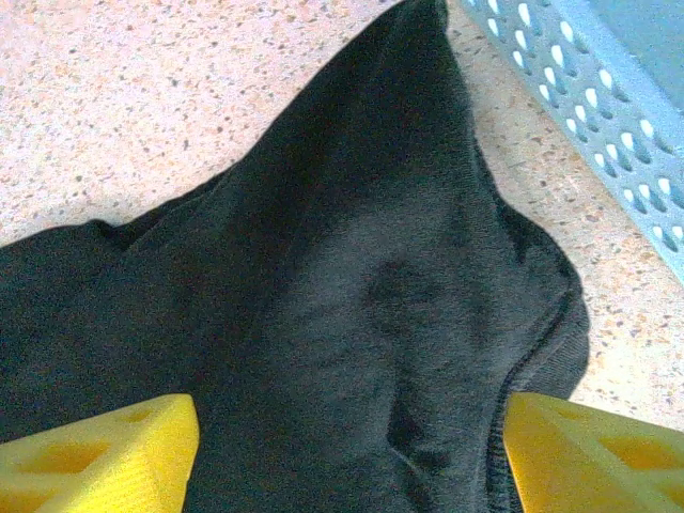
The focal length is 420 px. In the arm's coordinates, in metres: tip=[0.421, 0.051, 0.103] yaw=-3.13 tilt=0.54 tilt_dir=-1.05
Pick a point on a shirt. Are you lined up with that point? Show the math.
Shirt: at (363, 289)
Spot straight below the gripper: (395, 358)
Gap right in the picture ≈ -0.010 m
Gap up in the picture ≈ 0.025 m
Picture right, in the arm's axes = (cos(yaw), sin(yaw)) = (cos(-3.13), sin(-3.13)) = (-1.000, -0.012)
Picture up, in the arm's axes = (-sin(yaw), cos(yaw)) = (0.012, -1.000)
Move = gap right × picture right + gap up × picture up = -0.010 × (-1.000, -0.012) + 0.025 × (0.012, -1.000) = (0.010, -0.025) m
Goal = tip + move = (0.421, 0.051) + (0.010, -0.025) = (0.431, 0.026) m
Distance to move = √(0.010² + (-0.025)²) = 0.027 m
Lined up (within 0.02 m)? 0.027 ≥ 0.02, so no
